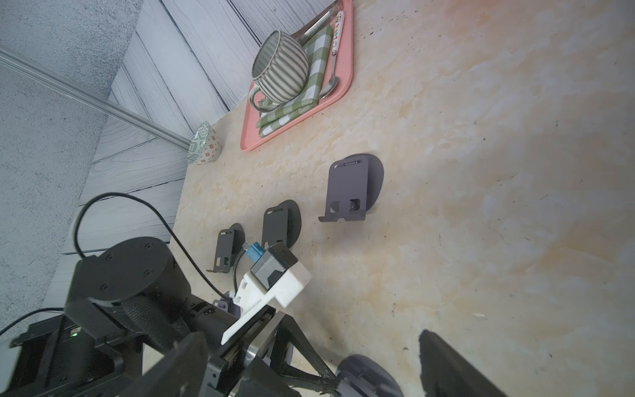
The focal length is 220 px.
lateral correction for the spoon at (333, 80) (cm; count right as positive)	3.1
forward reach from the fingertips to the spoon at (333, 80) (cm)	35.2
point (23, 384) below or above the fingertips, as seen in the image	below
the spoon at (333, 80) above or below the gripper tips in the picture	above
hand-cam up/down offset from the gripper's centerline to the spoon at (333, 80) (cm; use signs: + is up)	10.3
